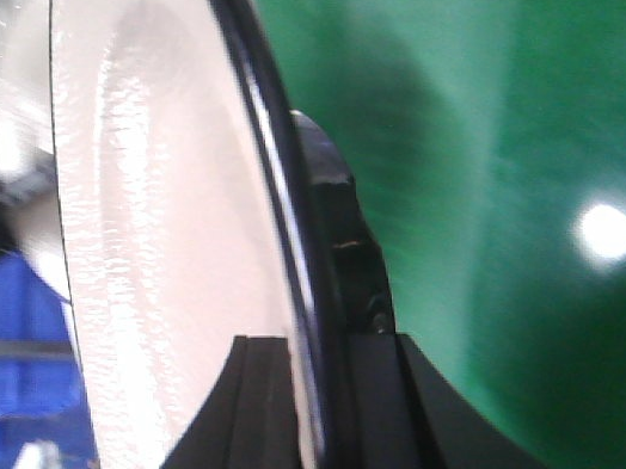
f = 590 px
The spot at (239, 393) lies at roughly 0.087m from the camera.
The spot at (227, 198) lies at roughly 0.171m from the camera.
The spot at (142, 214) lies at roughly 0.211m from the camera.
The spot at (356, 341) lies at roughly 0.101m from the camera.
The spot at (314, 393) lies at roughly 0.090m from the camera.
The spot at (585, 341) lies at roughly 0.342m from the camera.
